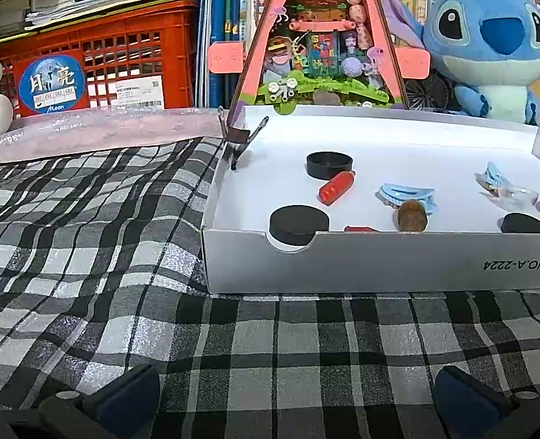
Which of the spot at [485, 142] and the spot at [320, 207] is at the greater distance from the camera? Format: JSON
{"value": "spot at [485, 142]"}
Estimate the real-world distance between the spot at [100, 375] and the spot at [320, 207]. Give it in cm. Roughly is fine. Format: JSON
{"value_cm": 16}
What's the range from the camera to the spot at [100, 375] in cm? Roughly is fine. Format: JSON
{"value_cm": 15}
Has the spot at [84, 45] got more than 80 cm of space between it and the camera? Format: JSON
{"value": false}
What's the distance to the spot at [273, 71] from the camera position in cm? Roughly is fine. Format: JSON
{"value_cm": 40}
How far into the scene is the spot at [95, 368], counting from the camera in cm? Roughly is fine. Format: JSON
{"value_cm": 15}
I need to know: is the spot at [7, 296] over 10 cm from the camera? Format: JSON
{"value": true}
